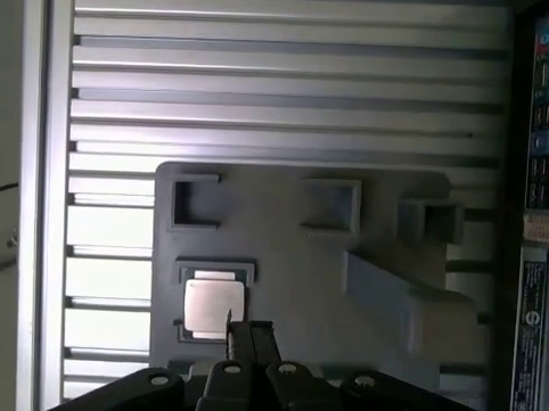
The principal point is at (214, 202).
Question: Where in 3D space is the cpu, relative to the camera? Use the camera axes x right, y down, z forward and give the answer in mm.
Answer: (-3, 74, 320)

